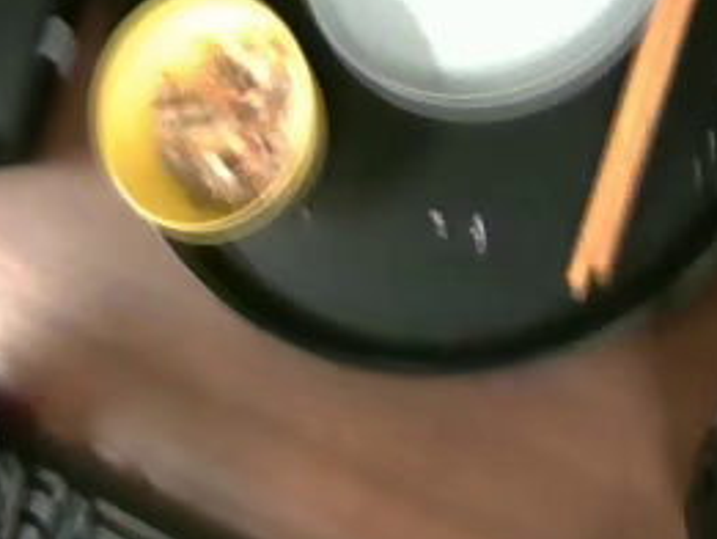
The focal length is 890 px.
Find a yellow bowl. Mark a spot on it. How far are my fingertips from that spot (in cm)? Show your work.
Where the fingertips would meet: at (328, 467), depth ≈ 9.5 cm
Yellow bowl: at (193, 15), depth ≈ 45.9 cm
Ahead = object depth − fingertip depth = 45.9 − 9.5 = 36.4 cm
Right of the fingertips ≈ -7.0 cm
Down from the fingertips ≈ -9.9 cm
Distance = √(ahead² + right² + down²) = √(36.4² + (-7.0)² + (-9.9)²) = 38.4 cm
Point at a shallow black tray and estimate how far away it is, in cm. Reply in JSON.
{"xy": [402, 276], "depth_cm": 43.9}
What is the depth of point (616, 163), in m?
0.398
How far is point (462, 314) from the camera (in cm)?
42.6
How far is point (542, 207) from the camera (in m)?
0.417
